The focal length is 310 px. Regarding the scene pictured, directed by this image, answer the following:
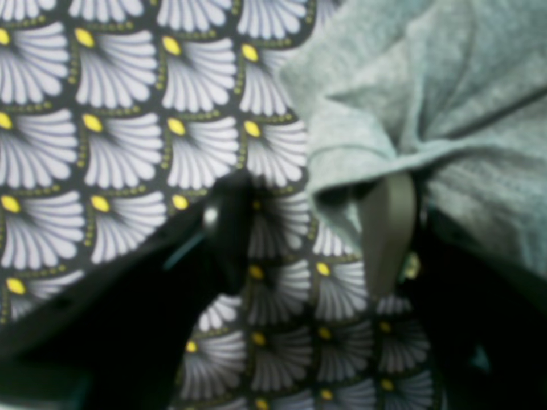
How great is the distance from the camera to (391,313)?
122mm

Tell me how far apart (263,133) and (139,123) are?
45 millimetres

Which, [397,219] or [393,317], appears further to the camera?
[393,317]

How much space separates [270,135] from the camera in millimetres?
121

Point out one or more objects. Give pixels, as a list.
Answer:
- T-shirt [481,124]

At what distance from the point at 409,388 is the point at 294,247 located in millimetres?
79

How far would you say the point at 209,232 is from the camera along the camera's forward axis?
8.5 cm

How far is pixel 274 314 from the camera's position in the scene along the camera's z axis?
0.12m

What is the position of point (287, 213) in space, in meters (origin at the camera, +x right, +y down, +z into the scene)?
(0.006, 0.003, 0.121)

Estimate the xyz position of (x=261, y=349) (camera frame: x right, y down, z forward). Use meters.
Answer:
(-0.004, 0.058, 0.125)

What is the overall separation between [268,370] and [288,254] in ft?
0.16

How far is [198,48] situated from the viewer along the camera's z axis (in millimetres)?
118

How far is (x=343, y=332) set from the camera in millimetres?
124

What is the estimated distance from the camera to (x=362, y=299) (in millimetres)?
122

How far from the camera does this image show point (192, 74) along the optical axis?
0.390 feet

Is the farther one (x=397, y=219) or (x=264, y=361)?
(x=264, y=361)
